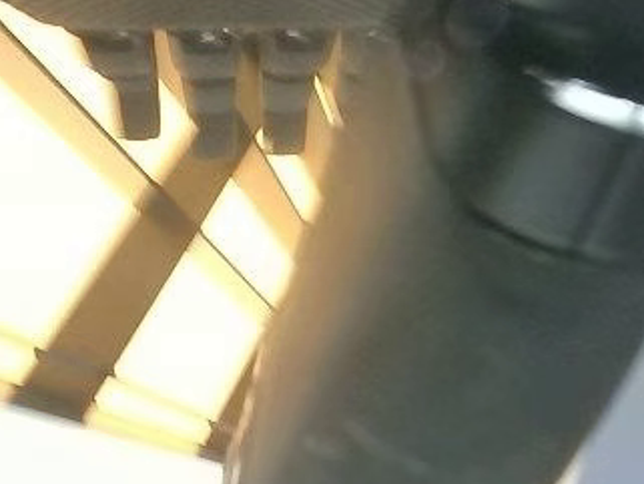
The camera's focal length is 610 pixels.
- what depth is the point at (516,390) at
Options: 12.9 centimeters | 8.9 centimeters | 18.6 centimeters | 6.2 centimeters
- 6.2 centimeters
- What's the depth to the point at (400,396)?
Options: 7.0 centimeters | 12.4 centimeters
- 7.0 centimeters
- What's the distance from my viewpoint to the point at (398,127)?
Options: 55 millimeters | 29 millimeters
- 55 millimeters
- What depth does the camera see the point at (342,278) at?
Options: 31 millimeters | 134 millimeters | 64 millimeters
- 64 millimeters
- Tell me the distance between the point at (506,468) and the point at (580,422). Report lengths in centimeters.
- 0.9 centimeters
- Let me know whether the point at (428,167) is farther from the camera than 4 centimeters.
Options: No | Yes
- Yes
